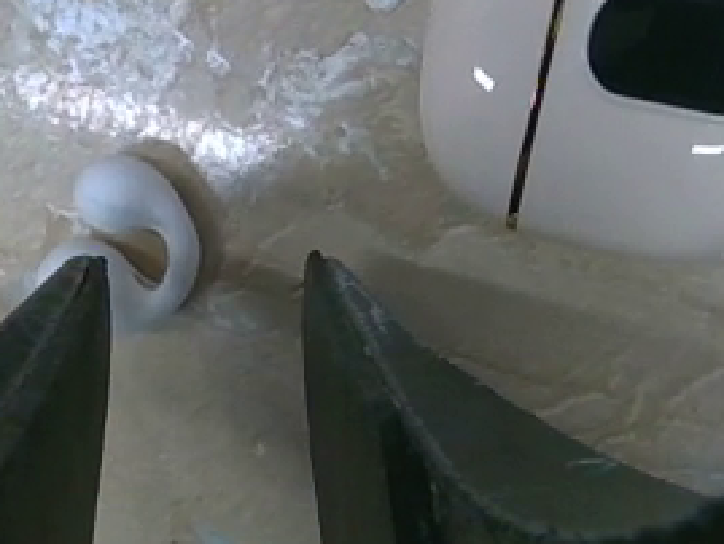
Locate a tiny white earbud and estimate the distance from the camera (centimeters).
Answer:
(138, 224), 16.4 centimeters

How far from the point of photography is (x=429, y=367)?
0.103m

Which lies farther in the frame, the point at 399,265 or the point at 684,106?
the point at 399,265

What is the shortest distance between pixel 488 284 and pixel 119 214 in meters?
0.057

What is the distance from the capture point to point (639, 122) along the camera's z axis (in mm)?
119

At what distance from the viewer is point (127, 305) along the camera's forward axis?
6.55 inches

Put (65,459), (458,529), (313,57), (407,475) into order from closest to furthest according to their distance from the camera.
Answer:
(458,529)
(407,475)
(65,459)
(313,57)

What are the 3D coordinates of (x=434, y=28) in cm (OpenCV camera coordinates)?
(0.9, -2.9, 12.7)

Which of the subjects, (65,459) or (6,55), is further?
(6,55)

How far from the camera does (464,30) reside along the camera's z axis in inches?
4.86

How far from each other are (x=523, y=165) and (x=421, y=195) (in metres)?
0.030

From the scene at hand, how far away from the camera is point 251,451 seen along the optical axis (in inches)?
6.79

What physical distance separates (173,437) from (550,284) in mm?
67

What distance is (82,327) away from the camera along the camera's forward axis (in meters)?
0.115

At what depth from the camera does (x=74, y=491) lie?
0.356 ft

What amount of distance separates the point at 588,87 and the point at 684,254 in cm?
2.3

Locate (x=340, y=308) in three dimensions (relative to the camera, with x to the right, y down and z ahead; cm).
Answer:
(-0.3, 0.4, 12.0)

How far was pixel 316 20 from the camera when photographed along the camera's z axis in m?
0.149
